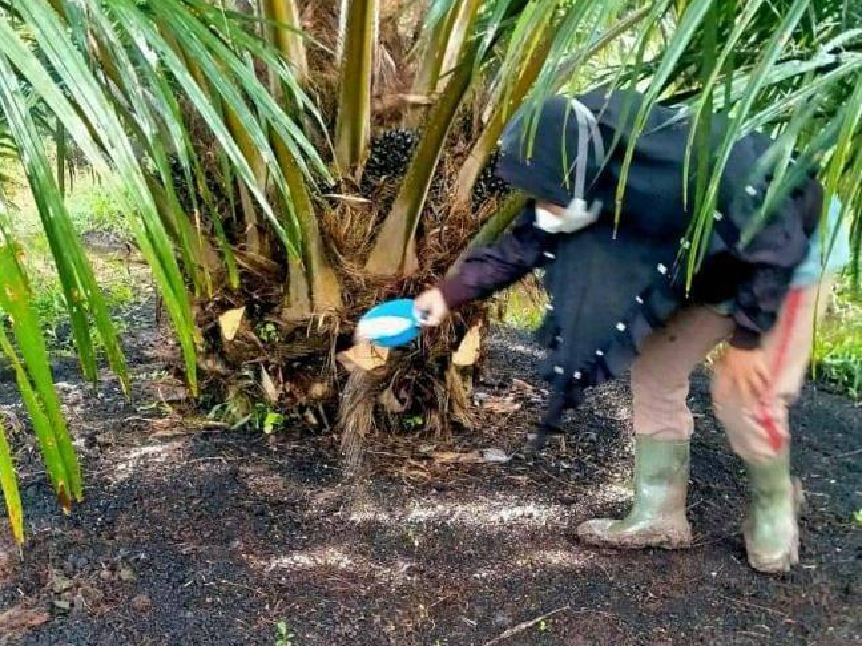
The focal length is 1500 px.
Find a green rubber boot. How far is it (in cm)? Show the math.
Location: (773, 516)
Edges: (773, 457), (773, 573)
Size in the image = 573 − 457 = 116 px
True size ≈ 27.1 cm
Distance from the camera = focal length × true size / size in the image = 1500 × 27.1 / 116 = 350.4 cm
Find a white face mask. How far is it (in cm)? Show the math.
Location: (568, 217)
Edges: (536, 225), (601, 209)
Size in the image = √((601 − 536)² + (225 − 209)²) = 67 px
True size ≈ 14.4 cm
Distance from the camera = focal length × true size / size in the image = 1500 × 14.4 / 67 = 322.4 cm
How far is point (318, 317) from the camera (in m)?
3.962
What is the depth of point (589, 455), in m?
4.142
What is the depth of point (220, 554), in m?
3.629
